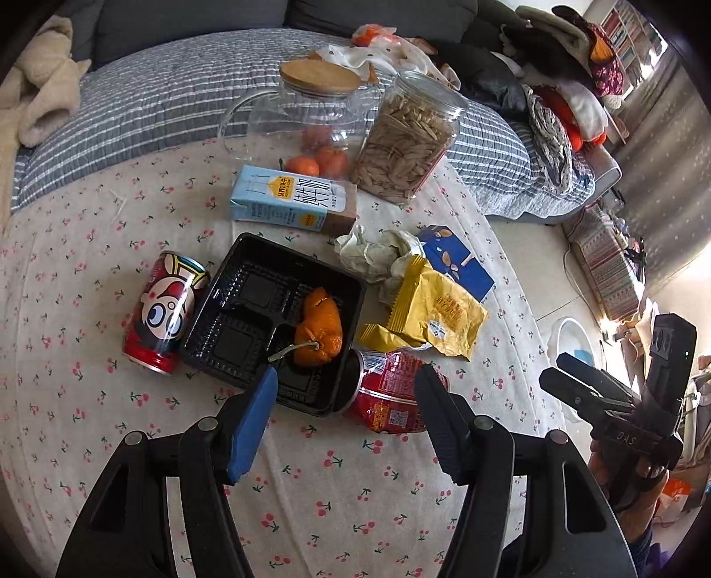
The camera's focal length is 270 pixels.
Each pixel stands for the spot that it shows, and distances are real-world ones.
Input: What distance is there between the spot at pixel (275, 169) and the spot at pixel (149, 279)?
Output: 6.6 inches
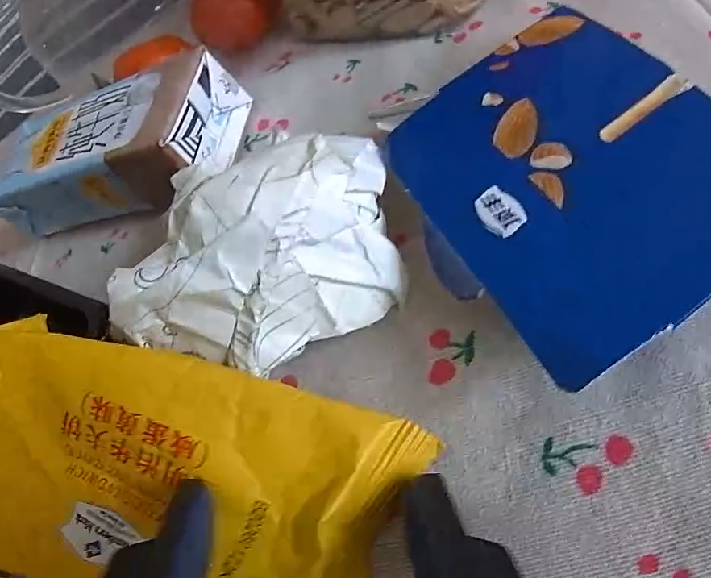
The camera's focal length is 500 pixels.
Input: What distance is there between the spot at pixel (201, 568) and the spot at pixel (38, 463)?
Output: 2.0 inches
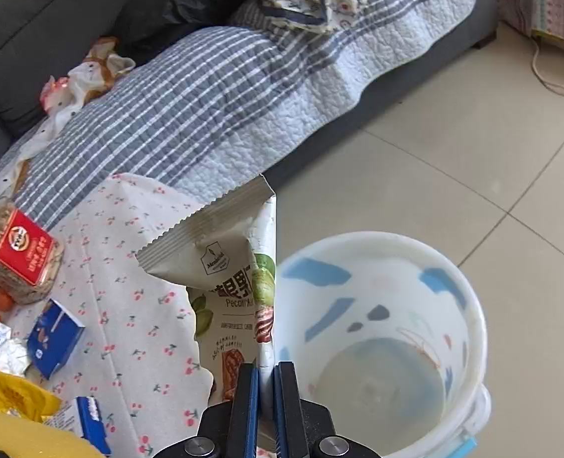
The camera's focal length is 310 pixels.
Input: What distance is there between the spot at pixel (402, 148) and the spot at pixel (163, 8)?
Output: 23.0 inches
